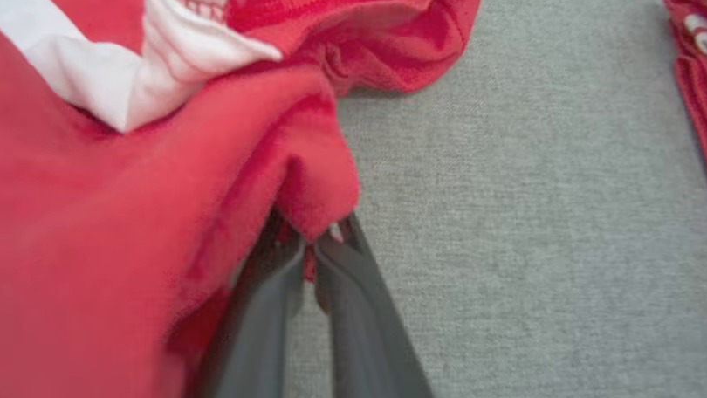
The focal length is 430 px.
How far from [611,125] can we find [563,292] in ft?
0.245

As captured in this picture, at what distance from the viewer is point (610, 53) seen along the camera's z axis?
0.198 metres

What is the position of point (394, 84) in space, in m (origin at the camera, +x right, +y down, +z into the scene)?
(0.016, -0.043, 0.162)

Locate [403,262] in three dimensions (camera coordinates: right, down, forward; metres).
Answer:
(0.016, 0.020, 0.145)

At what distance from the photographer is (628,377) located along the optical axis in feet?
0.489

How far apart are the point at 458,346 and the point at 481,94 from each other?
94 mm

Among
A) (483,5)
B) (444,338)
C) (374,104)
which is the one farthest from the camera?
(483,5)

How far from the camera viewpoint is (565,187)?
0.167 meters

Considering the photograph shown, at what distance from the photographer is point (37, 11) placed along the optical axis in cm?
13.7

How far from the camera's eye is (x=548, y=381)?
0.143 metres

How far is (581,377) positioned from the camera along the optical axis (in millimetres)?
146

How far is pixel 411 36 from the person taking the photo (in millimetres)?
162

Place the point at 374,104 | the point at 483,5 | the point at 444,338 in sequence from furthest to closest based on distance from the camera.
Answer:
the point at 483,5 > the point at 374,104 > the point at 444,338

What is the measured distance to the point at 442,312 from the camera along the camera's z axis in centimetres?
14.2

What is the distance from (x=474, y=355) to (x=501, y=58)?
0.384ft

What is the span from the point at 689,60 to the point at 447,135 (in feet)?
0.379

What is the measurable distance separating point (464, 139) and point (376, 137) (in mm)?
33

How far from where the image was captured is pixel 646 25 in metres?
0.211

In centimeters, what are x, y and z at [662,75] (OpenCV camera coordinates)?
(13.3, -5.4, 19.9)

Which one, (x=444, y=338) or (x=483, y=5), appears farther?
(x=483, y=5)

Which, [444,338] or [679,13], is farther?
[679,13]

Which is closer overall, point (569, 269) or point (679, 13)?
point (569, 269)

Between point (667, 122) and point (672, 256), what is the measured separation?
5.8 centimetres
